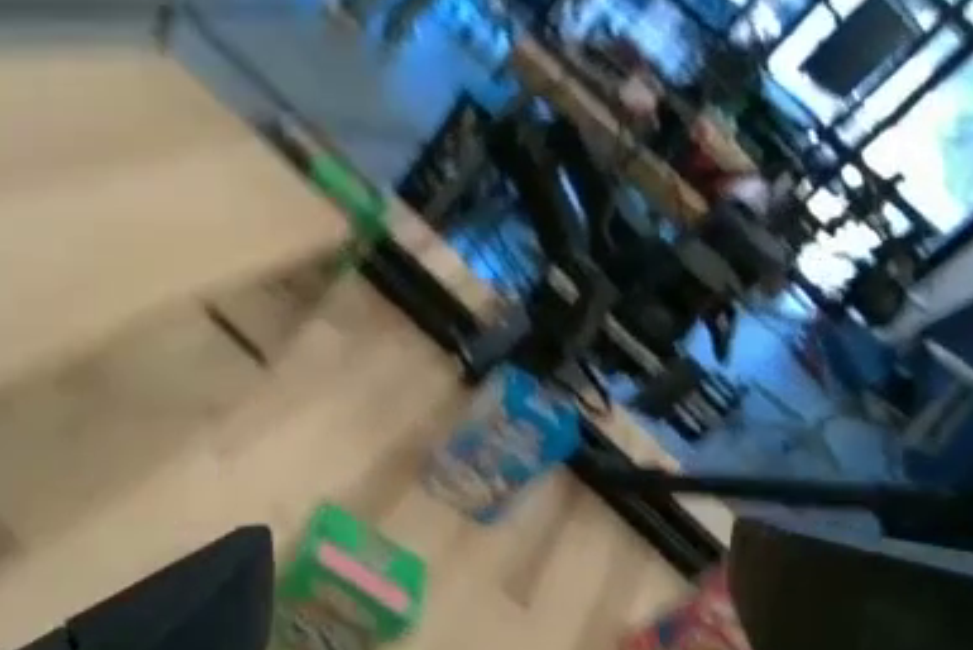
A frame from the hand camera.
Moving the blue cereal box @ (514, 436) toward the green cereal box @ (352, 582): is that a move to the left or to the right in this view? Left.
Which way does the blue cereal box @ (514, 436) need to move relative to the camera to reach the green cereal box @ (352, 582), farther or closer? Closer.
Relative to the blue cereal box @ (514, 436), is the green cereal box @ (352, 582) up or down in the image? Down.
Assess: is the blue cereal box @ (514, 436) too wide for a finger spread of 0.16 meters? Nope.
